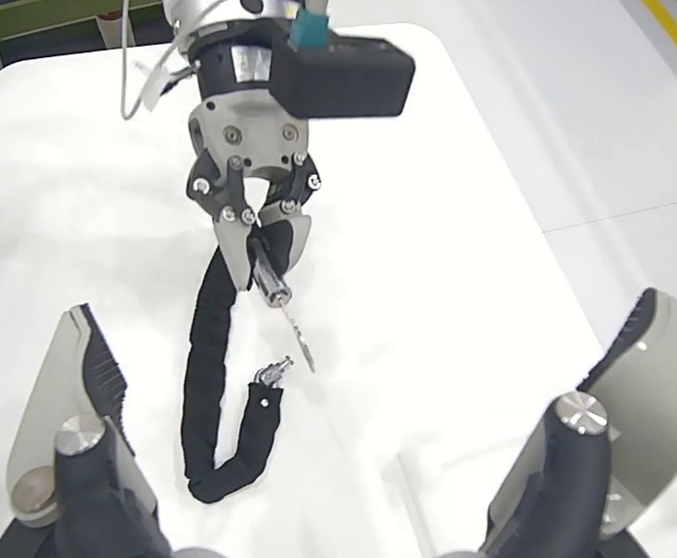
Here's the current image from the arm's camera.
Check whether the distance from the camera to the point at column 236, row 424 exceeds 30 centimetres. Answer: yes
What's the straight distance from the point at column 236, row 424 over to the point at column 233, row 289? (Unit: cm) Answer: approximately 12.8 centimetres
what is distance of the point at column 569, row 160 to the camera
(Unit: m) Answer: approximately 1.427 metres
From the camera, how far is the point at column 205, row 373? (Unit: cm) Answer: approximately 42.4 centimetres
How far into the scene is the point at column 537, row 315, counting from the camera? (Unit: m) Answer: approximately 0.507 metres
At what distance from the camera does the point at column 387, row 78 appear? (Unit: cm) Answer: approximately 22.8 centimetres
